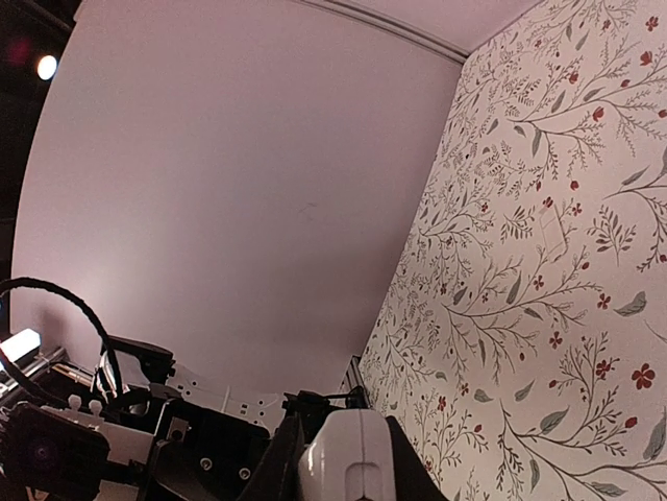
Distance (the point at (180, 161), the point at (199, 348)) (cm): 42.2
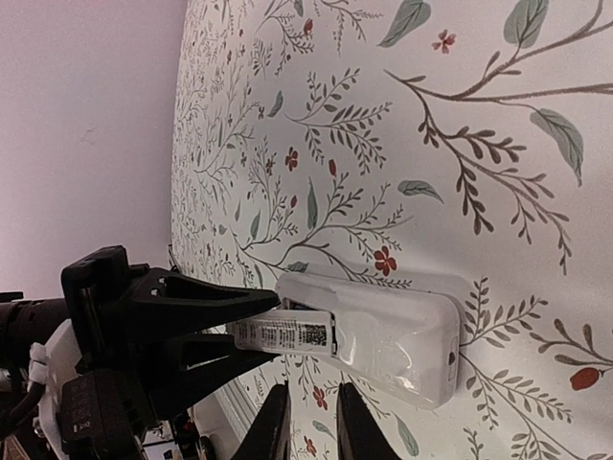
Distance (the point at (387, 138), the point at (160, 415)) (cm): 17.6
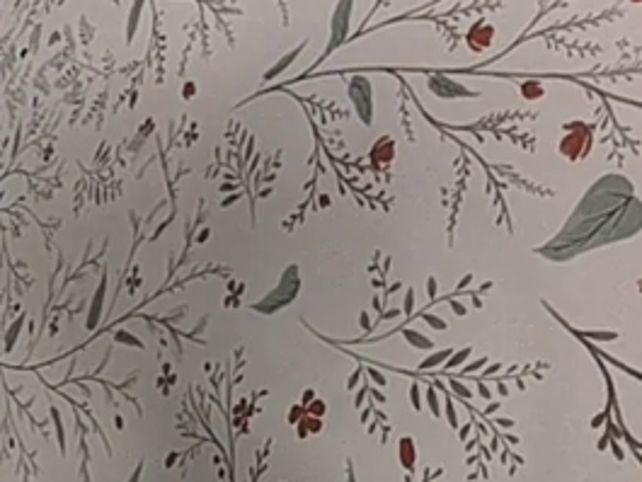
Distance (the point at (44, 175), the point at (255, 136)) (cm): 22.1
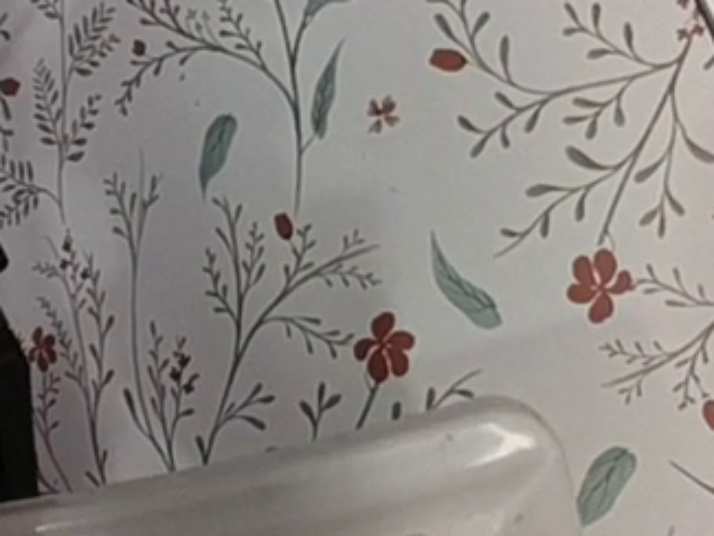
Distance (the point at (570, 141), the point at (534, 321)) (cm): 5.2
